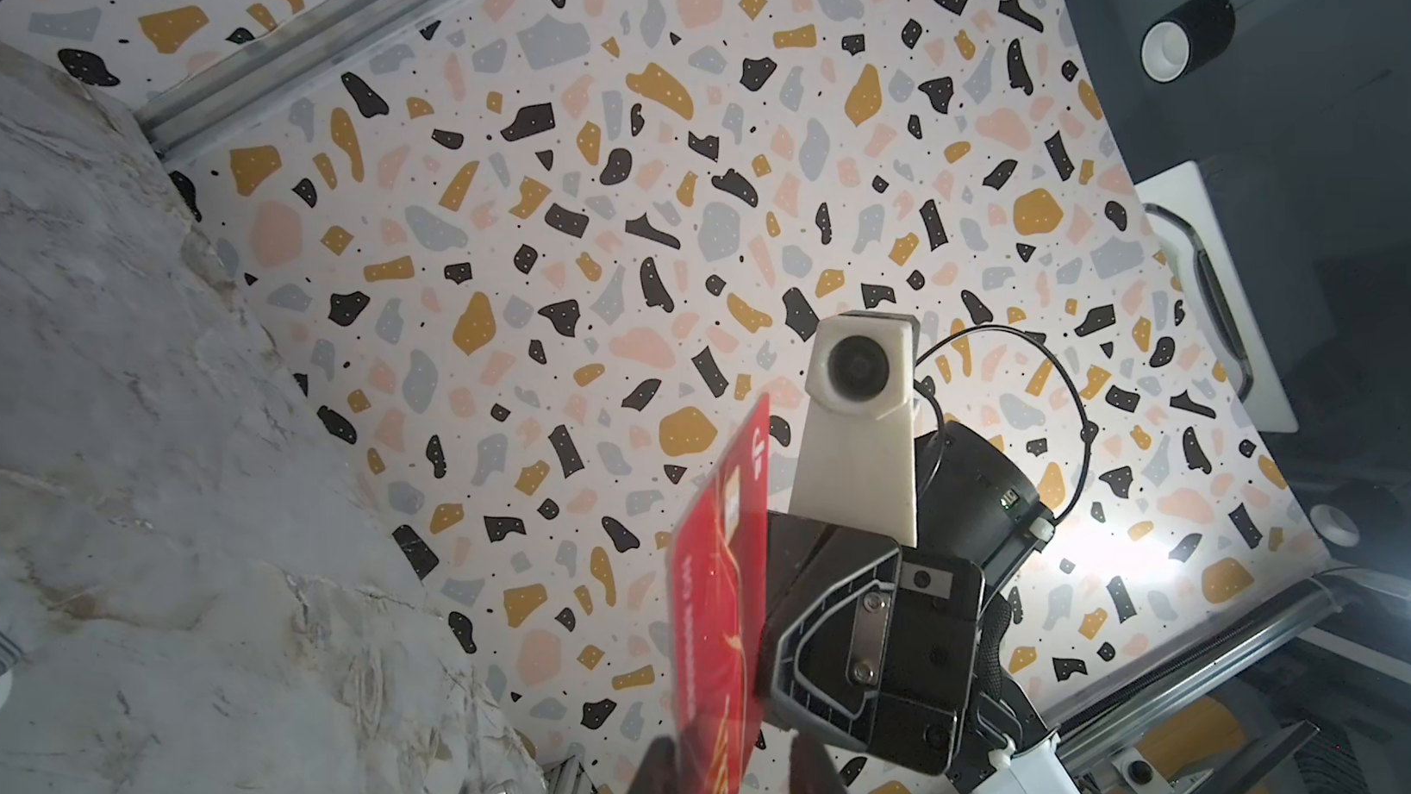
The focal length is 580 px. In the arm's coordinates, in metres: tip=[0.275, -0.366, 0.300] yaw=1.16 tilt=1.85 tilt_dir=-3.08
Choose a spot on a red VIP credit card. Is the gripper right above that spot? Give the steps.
Red VIP credit card: at (708, 643)
Going straight down, the gripper lands at: (717, 778)
Offset right in the picture ≈ -0.019 m
Offset up in the picture ≈ -0.004 m
Picture right, in the arm's axes = (cos(yaw), sin(yaw)) = (cos(1.16), sin(1.16)) = (0.399, 0.917)
Picture up, in the arm's axes = (-sin(yaw), cos(yaw)) = (-0.917, 0.399)
Move = offset right · picture right + offset up · picture up = -0.019 · (0.399, 0.917) + (-0.004) · (-0.917, 0.399) = (-0.004, -0.019) m
Target = tip + move = (0.275, -0.366) + (-0.004, -0.019) = (0.271, -0.385) m
Distance to move = √((-0.004)² + (-0.019)²) = 0.019 m
Lined up (within 0.02 m)? 0.019 < 0.02, so yes
